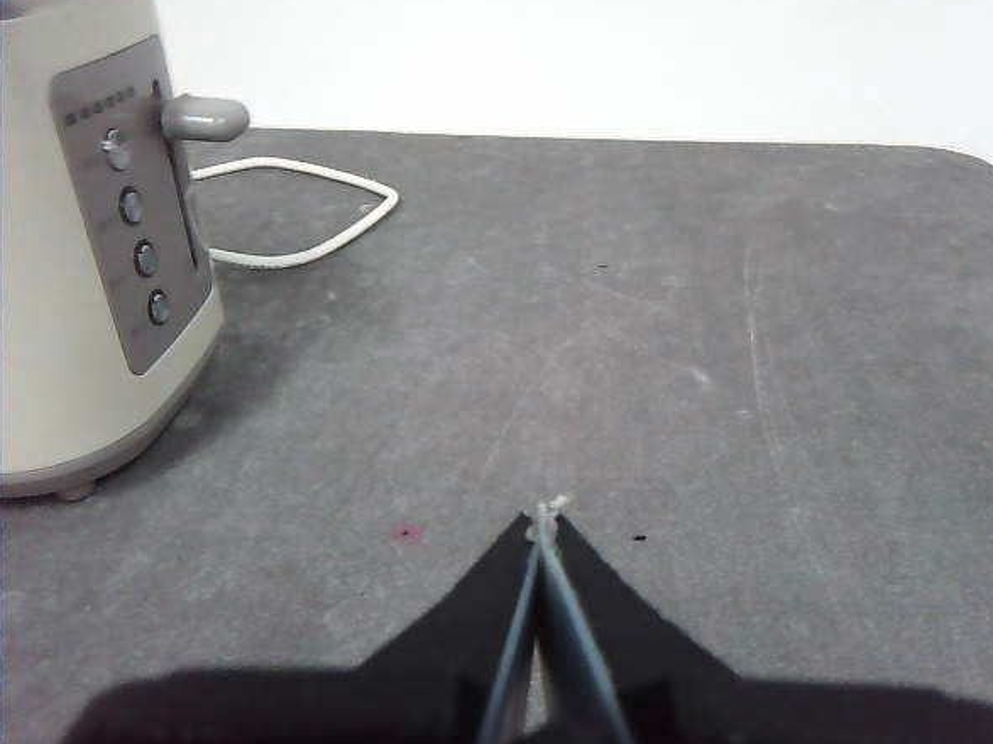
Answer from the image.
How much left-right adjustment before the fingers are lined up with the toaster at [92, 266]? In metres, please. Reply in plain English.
For the fingers to line up with the toaster at [92, 266], the hand should shift 0.156 m left.
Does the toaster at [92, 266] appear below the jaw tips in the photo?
No.
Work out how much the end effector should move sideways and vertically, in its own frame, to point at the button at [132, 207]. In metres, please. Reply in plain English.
The in-plane displacement from the gripper axis to the button at [132, 207] amounts to 0.152 m left and 0.031 m up.
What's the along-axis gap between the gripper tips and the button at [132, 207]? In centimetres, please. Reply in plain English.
The approach depth from the fingertips to the button at [132, 207] is about 16.8 cm.
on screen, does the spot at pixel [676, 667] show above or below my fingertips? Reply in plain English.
The spot at pixel [676, 667] appears below the fingertips in the picture.
